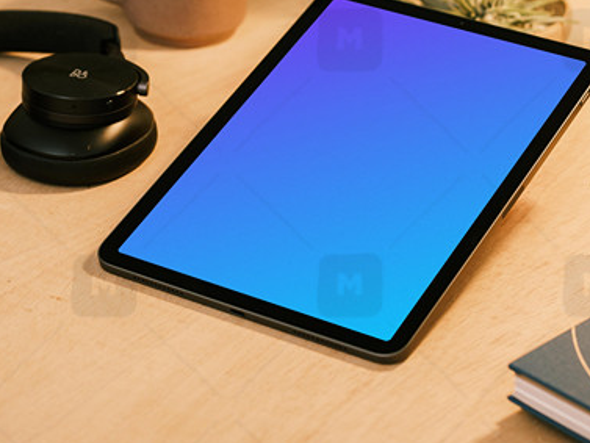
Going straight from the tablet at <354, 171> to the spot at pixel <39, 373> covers 214 mm.
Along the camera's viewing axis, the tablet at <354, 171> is 1139 mm out.
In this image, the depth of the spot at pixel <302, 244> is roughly 1095 mm.
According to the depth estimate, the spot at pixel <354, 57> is 1216 mm from the camera.
